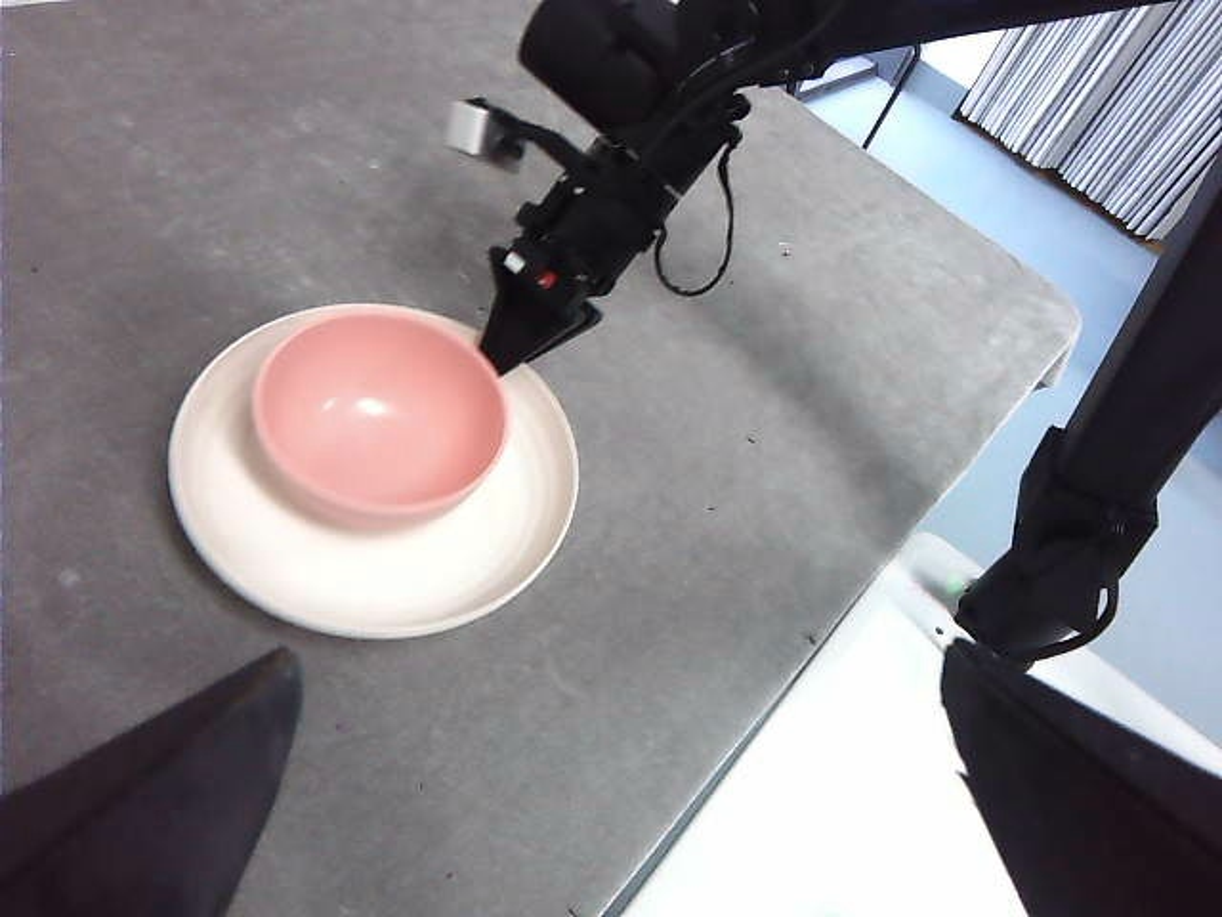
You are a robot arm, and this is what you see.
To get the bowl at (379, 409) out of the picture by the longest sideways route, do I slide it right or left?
Right
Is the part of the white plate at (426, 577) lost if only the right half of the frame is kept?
Yes
